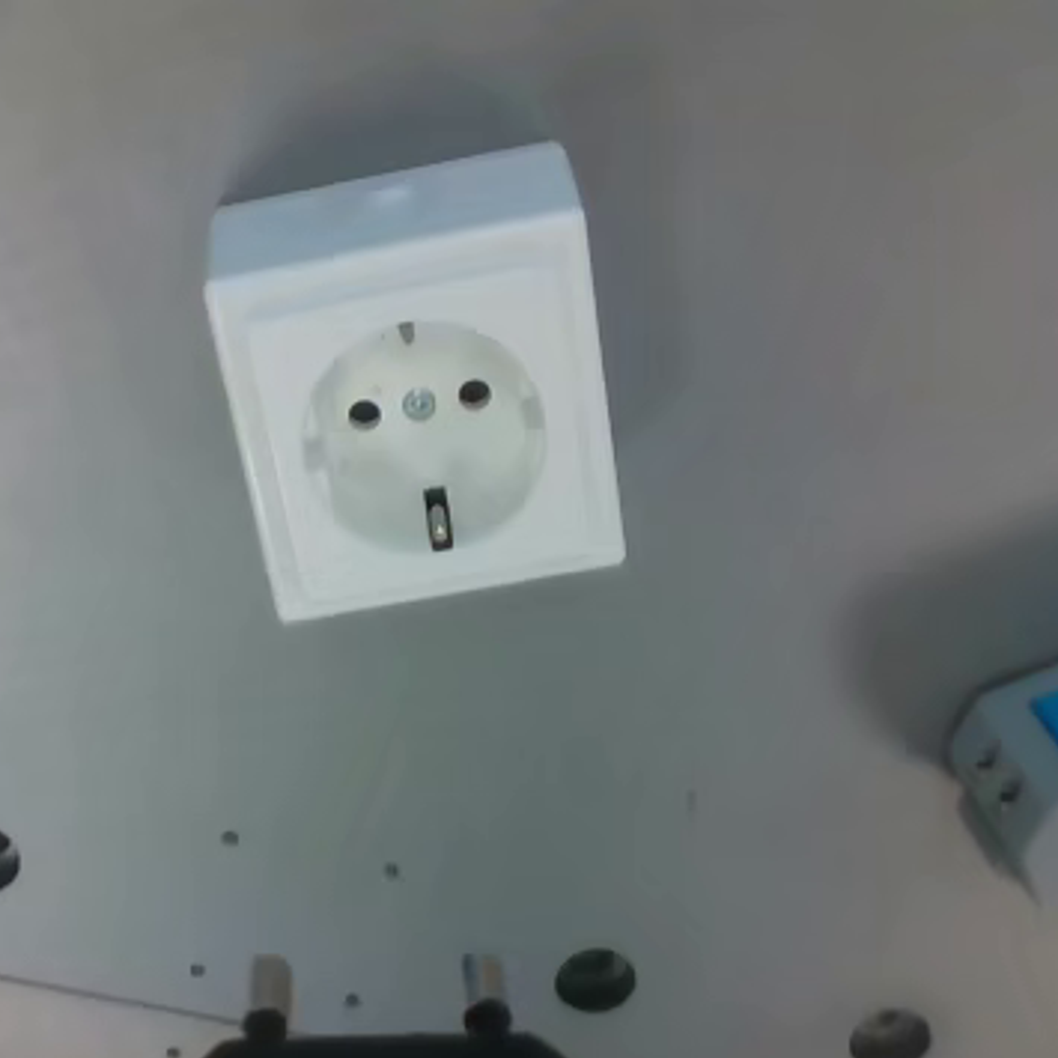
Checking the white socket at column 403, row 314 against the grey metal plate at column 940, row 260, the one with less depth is the white socket.
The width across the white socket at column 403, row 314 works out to 6 cm.
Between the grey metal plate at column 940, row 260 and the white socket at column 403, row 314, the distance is 11 cm.
